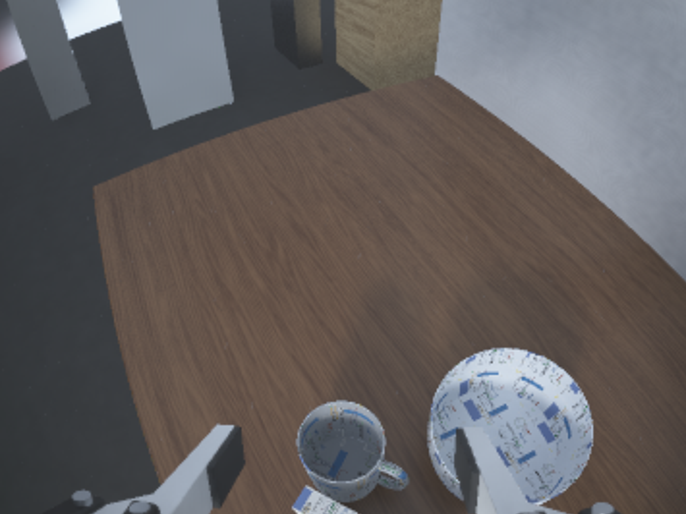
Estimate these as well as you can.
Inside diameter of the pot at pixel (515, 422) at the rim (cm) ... 16
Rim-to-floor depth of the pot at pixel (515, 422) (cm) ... 7
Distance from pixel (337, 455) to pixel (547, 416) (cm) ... 24
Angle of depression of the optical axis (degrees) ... 49
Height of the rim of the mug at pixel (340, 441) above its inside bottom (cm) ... 9
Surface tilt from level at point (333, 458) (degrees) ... 0
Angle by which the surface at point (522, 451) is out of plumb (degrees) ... 90
